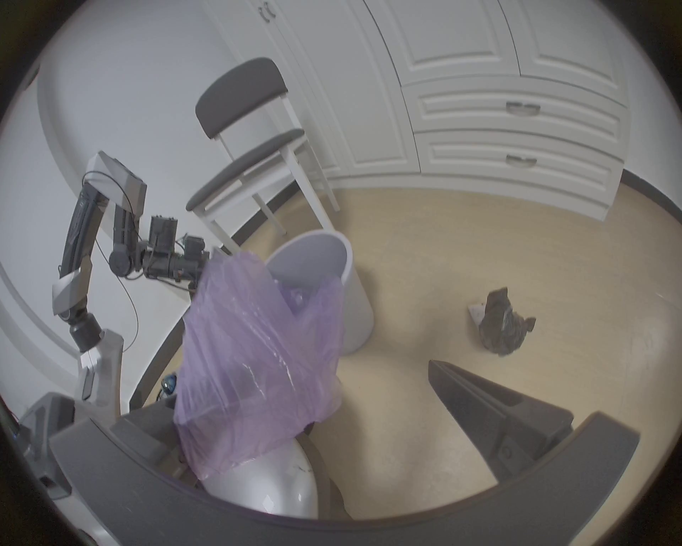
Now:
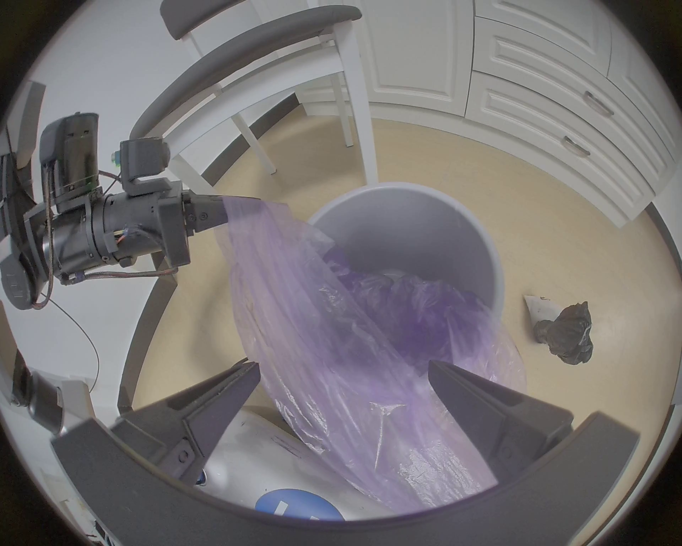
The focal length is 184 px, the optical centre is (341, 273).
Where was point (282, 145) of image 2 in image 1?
[292, 215]
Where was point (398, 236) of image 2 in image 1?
[328, 266]
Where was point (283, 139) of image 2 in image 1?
[293, 210]
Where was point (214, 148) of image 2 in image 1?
[242, 217]
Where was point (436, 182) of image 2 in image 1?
[394, 230]
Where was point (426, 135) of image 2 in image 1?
[394, 194]
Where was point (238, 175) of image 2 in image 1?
[259, 238]
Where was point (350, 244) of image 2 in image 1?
[301, 274]
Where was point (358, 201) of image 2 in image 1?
[296, 246]
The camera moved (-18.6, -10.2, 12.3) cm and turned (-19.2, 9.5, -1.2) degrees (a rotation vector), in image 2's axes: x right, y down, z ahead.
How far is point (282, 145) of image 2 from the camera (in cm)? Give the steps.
Match in image 1: (292, 215)
Lens distortion: too large to triangulate
Depth by eye ≈ 74.6 cm
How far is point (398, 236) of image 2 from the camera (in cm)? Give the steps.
Match in image 1: (328, 266)
Lens distortion: small
Corrected for the turn = (328, 266) rotated by (19.2, -9.5, 1.2) degrees = (295, 199)
Parallax in x = 295 − 398 = -103 px
Pixels from centre = 295 − 341 = -46 px
Depth = (focal length × move right − pixels from centre × move ahead) / parallax = (184 × (-18.6) − (-46) × 12.3) / (-103) = (-3422.4 − (-565.8)) / (-103) = -2856.6 / (-103) = 27.7 cm
